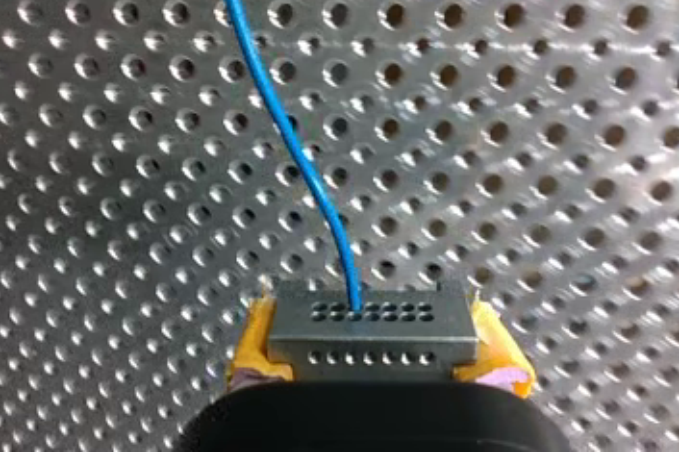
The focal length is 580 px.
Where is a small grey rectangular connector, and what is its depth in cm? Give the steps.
Pixel: (404, 341)
Opposite edges: (272, 330), (474, 330)
Size in the image = 474 - 272 = 202 px
Physical size ≈ 4.0 cm
Depth = focal length × physical size / size in the image = 580 × 4.0 / 202 = 11.5 cm
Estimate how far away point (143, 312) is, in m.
0.273
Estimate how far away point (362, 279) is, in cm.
24.8
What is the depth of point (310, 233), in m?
0.243
